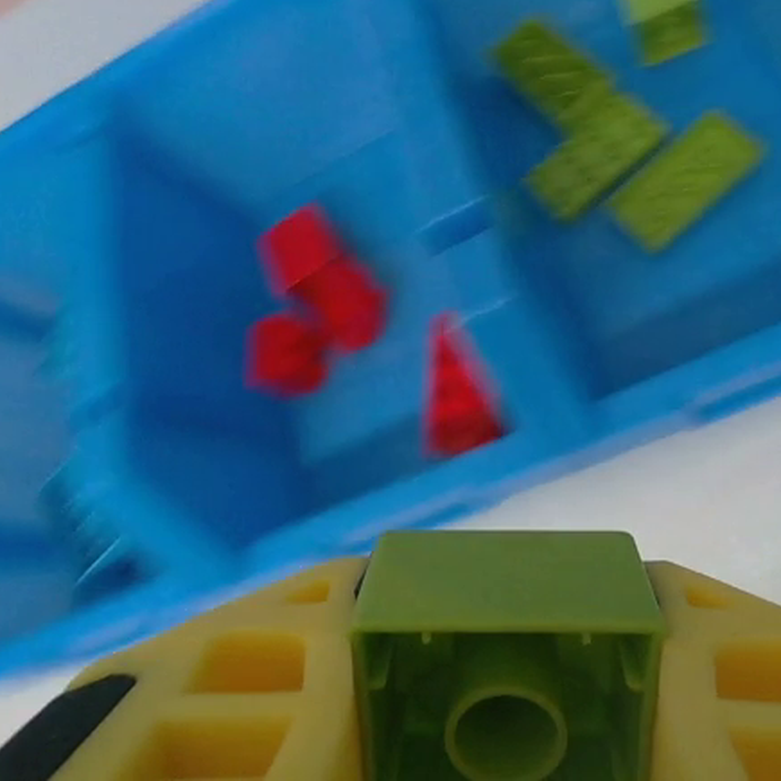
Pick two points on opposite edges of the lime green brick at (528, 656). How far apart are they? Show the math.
True span ≈ 3.0 cm
Endpoints: (354, 656), (658, 656)
Span in the image = 658 - 354 = 304 px
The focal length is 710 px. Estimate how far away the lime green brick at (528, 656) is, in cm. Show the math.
Depth = focal length * true span / span in the image = 710 * 3.0 / 304 = 7.0 cm
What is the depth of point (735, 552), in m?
0.27
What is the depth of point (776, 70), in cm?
31.4
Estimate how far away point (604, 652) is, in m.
0.07
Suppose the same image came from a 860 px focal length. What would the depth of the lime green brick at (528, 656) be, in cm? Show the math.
Depth = focal length * true span / span in the image = 860 * 3.0 / 304 = 8.5 cm
